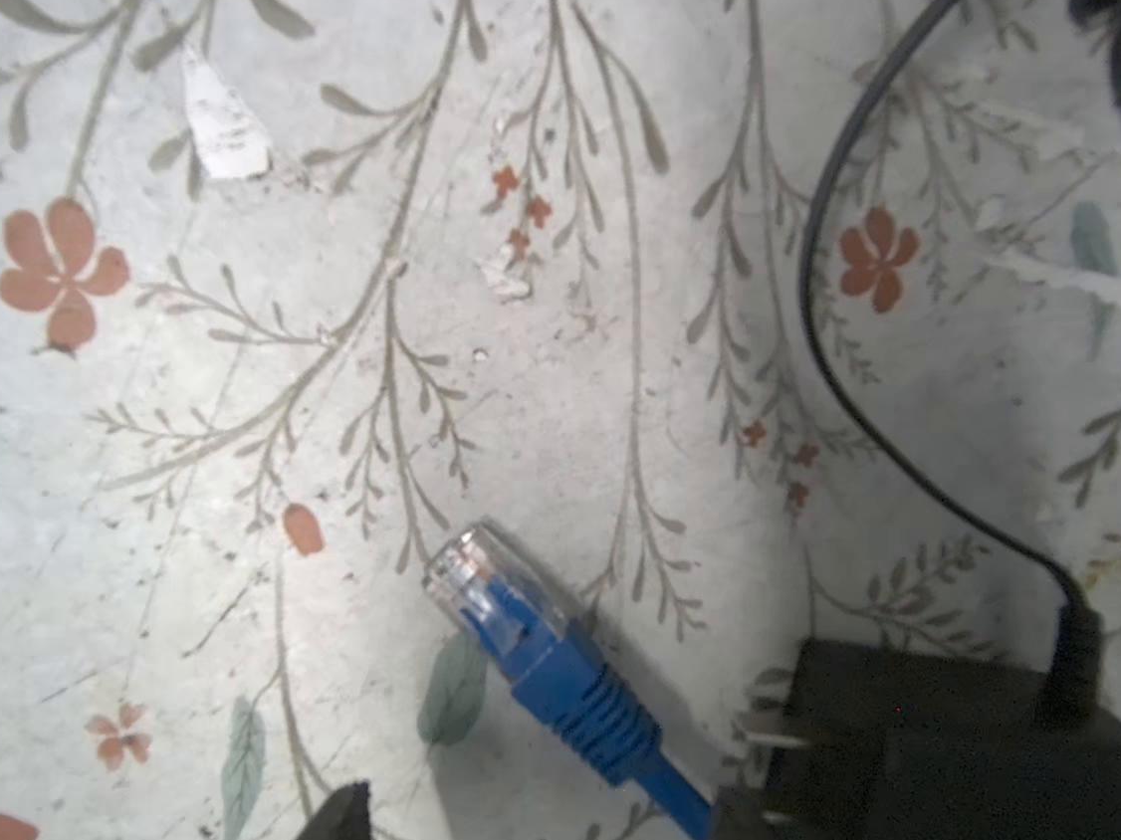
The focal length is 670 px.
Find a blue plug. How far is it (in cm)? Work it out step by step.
Position in the image: (479, 578)
Edges: (544, 722), (608, 667)
Span in the image = √((608 - 544)² + (722 - 667)²) = 84 px
Physical span ≈ 1.3 cm
Distance = focal length × physical span / span in the image = 670 × 1.3 / 84 = 10.4 cm
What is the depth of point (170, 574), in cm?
10.6
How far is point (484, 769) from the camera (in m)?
0.119
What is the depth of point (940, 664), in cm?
12.0
